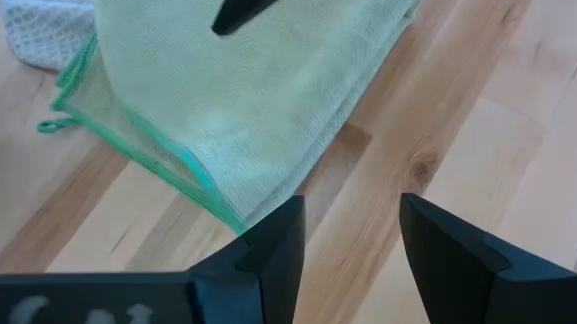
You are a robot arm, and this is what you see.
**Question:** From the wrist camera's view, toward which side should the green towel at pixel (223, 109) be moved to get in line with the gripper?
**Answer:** right

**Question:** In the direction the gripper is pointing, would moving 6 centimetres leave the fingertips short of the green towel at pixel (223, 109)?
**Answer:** yes

